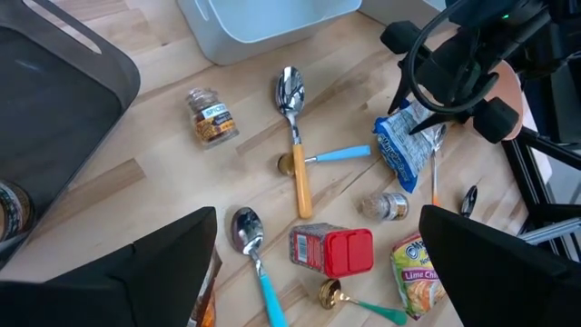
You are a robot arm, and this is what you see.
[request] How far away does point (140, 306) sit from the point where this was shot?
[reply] 63 mm
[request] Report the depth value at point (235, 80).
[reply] 350 mm
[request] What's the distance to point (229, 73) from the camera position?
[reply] 346 mm
